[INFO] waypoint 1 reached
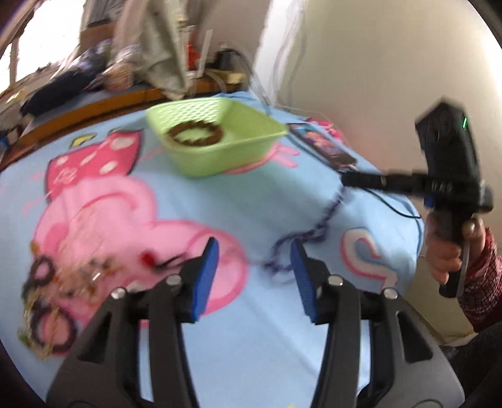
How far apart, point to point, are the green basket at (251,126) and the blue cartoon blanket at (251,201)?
approximately 15.4 cm

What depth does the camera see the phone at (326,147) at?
approximately 35.9 cm

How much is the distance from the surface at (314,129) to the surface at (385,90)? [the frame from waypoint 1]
approximately 26.0 cm

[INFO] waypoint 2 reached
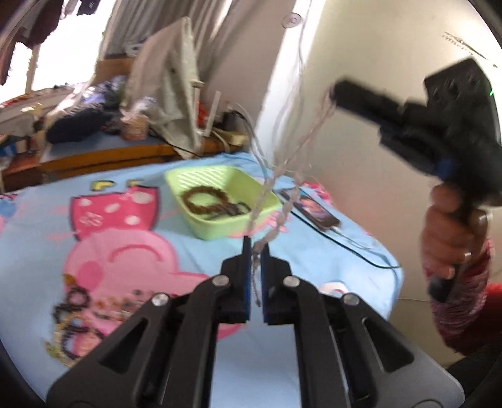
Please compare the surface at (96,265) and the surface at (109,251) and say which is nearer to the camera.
the surface at (96,265)

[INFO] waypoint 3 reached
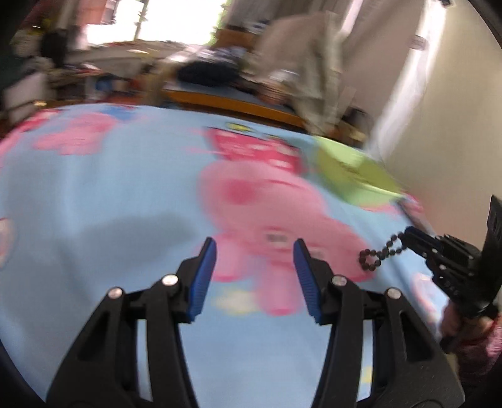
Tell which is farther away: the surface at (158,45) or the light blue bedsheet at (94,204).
the surface at (158,45)

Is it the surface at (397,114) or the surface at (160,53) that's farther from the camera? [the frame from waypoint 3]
the surface at (160,53)

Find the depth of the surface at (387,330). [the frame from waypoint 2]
approximately 4.3 cm

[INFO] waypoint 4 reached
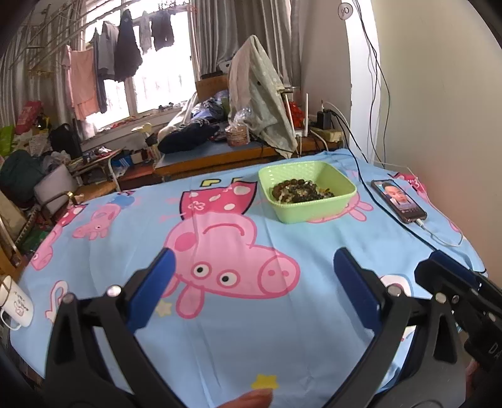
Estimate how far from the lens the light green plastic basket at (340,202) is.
approximately 32.2 cm

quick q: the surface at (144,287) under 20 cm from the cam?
yes

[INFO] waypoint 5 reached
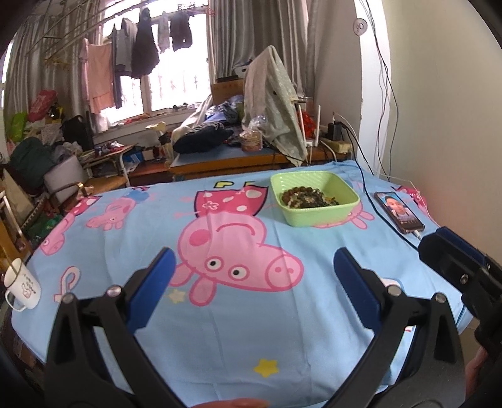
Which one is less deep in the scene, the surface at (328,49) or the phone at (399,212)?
the phone at (399,212)

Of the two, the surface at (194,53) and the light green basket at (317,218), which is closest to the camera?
the light green basket at (317,218)

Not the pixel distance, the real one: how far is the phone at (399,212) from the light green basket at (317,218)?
approximately 22.4 cm

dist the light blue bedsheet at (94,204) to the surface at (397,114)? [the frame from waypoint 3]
approximately 86.6 cm

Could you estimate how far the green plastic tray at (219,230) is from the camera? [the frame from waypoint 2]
approximately 27.6 cm

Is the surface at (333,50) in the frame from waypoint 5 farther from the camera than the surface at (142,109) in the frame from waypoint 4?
no

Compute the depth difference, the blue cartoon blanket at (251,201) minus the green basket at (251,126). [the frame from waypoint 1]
approximately -9.0 cm

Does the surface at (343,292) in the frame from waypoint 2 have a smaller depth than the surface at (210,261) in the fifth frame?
yes

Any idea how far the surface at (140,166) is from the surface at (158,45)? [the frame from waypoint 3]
approximately 176.1 cm

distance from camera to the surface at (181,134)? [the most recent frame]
approximately 124.1 cm

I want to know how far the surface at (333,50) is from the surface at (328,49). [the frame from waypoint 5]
approximately 4.3 cm

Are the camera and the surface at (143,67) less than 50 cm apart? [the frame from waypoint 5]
no

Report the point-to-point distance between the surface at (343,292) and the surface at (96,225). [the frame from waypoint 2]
approximately 40.9 cm

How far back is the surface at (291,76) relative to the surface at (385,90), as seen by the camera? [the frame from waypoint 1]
approximately 18.2 cm

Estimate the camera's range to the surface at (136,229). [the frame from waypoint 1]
approximately 15.7 cm

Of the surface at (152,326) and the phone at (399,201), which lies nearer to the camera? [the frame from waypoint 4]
the surface at (152,326)

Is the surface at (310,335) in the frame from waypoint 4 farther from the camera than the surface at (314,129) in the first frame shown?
no

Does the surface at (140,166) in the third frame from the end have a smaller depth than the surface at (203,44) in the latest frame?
yes

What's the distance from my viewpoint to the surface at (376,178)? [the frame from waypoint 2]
approximately 51.3 cm

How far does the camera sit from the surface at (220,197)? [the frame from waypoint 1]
approximately 21.2 cm

